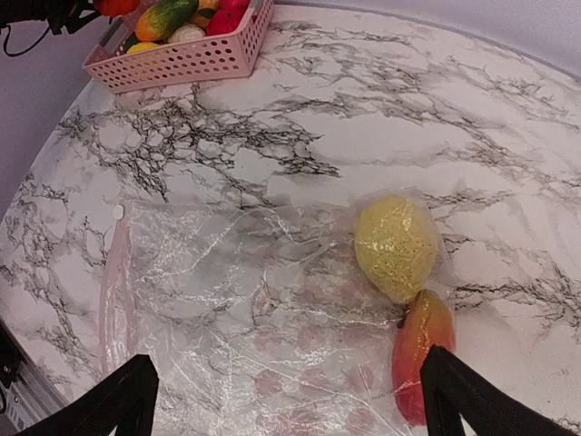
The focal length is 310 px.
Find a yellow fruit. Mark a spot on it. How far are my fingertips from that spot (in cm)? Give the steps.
Where the fingertips would meet: pixel (290, 372), depth ~ 9.4 cm
Yellow fruit: pixel (396, 235), depth ~ 22.2 cm
Ahead = object depth - fingertip depth = 22.2 - 9.4 = 12.8 cm
Right of the fingertips ~ 8.1 cm
Down from the fingertips ~ -3.6 cm
Straight-line distance = sqrt(ahead**2 + right**2 + down**2) = sqrt(12.8**2 + 8.1**2 + (-3.6)**2) = 15.6 cm
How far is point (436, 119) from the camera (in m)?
0.33
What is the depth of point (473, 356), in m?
0.23
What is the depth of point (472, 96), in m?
0.34
